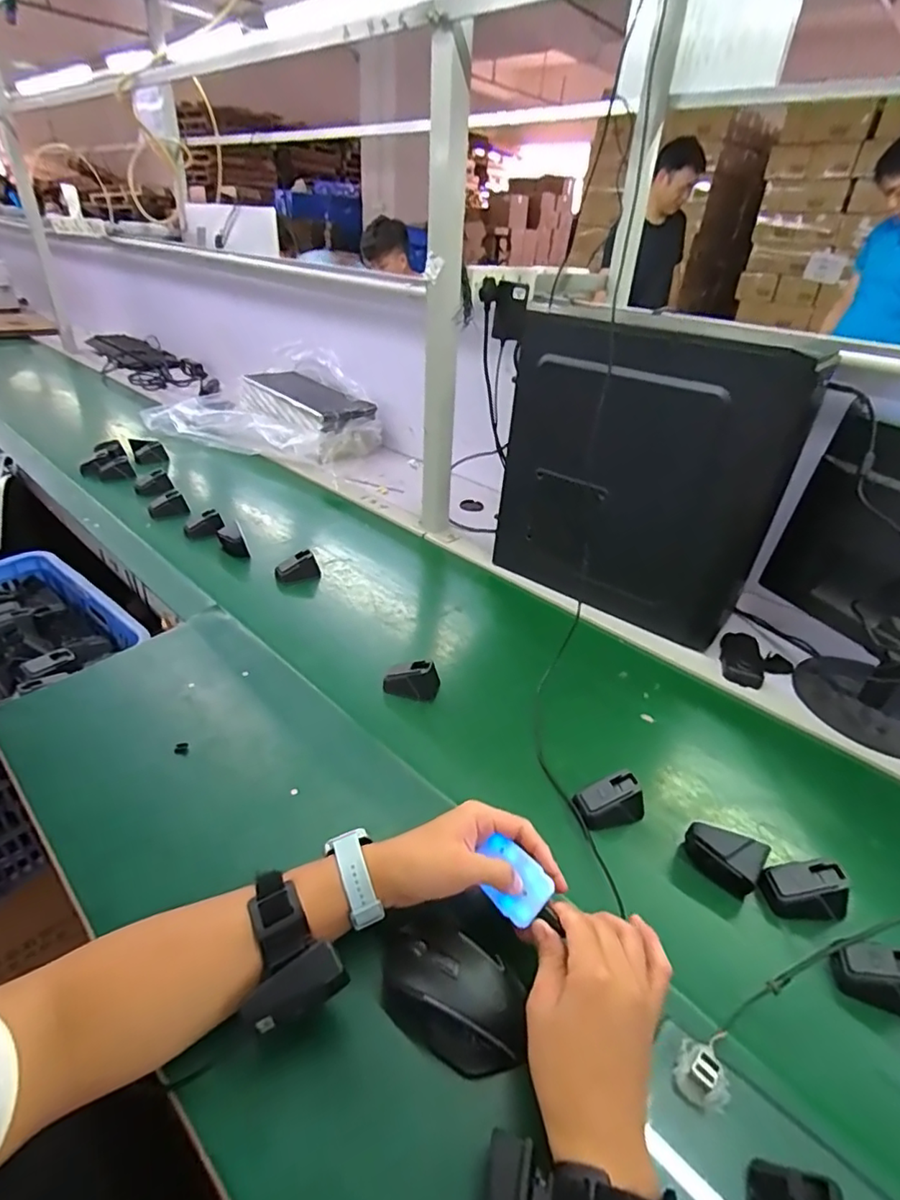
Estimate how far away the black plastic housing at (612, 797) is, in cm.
57.2
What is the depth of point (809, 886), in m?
0.486
